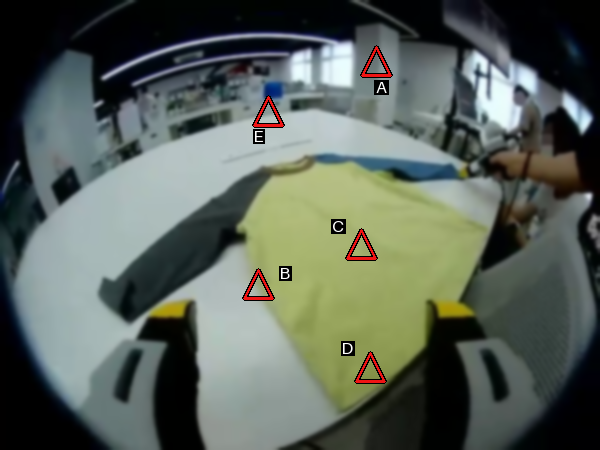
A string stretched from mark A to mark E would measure 285cm.
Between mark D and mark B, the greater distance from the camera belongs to mark B.
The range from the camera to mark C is 26cm.
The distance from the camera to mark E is 221cm.
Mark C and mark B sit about 14cm from each other.
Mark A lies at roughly 296cm from the camera.
